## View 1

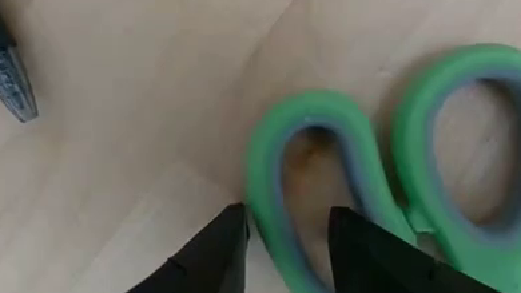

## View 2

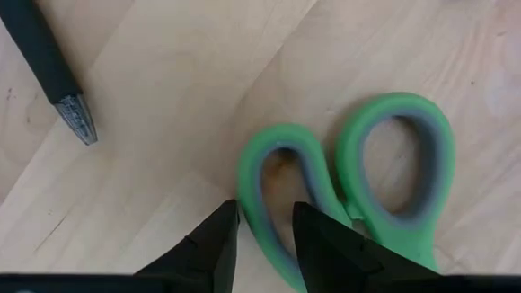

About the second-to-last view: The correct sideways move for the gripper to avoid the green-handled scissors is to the left.
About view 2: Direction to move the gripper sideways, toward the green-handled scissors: right.
